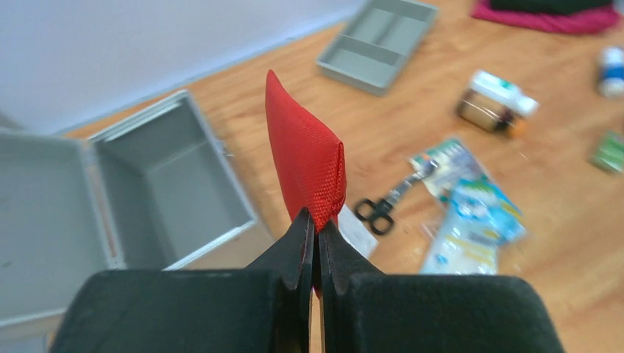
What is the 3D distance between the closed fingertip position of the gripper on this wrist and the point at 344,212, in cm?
32.7

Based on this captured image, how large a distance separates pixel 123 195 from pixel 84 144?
8.8 cm

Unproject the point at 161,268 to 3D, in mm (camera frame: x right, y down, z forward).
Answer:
(-216, 122, 436)

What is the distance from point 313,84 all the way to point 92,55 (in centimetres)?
39.7

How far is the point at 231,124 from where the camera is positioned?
58.2cm

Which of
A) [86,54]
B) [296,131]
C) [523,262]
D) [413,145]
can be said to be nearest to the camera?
[296,131]

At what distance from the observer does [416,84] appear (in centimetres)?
57.3

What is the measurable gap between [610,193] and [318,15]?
0.60 m

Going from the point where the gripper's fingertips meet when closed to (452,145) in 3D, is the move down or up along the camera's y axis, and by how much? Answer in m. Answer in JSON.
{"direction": "up", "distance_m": 0.072}

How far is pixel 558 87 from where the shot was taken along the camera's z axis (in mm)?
533

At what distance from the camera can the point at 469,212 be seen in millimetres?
417

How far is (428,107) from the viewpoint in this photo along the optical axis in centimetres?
54.6

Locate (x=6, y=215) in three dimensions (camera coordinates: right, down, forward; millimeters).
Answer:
(-347, 40, 350)

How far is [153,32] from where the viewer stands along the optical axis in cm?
57.0

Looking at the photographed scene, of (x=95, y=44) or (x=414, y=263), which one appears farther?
(x=95, y=44)

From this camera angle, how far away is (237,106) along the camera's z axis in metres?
0.60

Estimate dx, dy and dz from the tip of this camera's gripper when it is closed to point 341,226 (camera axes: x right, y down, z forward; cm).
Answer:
(3.6, 5.0, 31.3)

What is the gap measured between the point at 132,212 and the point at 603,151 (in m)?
0.68

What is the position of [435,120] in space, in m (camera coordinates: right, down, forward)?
(0.199, -0.100, 0.532)

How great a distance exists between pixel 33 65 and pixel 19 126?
0.15m

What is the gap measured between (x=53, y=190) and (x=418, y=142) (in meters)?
0.52

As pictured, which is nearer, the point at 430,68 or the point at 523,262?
the point at 523,262

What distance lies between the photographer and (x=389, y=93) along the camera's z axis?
1.873 feet

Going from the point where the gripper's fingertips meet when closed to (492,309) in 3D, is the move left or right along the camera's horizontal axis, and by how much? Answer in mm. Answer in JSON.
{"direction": "right", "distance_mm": 19}

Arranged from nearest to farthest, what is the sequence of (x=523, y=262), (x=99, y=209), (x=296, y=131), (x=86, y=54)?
(x=296, y=131), (x=99, y=209), (x=523, y=262), (x=86, y=54)

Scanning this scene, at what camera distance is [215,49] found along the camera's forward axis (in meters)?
0.64

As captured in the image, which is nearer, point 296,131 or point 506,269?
point 296,131
